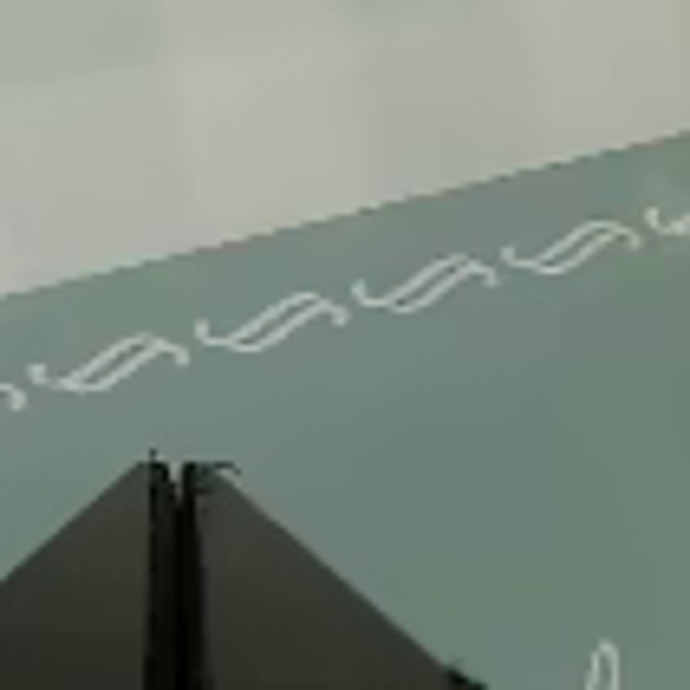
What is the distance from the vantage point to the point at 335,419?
0.332m

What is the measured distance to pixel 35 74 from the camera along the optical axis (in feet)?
0.998

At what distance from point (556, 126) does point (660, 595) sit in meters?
0.108

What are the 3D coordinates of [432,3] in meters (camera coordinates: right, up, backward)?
(0.019, 0.072, -0.332)

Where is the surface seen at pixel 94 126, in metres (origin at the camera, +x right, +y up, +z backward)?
(-0.050, 0.044, -0.309)

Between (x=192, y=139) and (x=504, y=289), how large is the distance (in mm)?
77

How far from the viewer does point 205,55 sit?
0.316 m

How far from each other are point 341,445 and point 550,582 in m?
0.058

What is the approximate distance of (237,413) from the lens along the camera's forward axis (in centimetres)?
32.5

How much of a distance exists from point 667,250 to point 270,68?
100mm

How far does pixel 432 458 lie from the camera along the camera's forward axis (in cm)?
34.1

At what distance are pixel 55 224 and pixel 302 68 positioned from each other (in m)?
0.061

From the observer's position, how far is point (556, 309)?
1.140 feet

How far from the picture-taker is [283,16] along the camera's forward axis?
321 mm

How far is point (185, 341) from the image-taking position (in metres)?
0.320

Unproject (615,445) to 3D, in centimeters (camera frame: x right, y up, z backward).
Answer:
(5.9, -2.2, -35.5)

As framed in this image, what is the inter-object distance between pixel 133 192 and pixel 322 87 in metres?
0.046

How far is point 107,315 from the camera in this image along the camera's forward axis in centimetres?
31.4
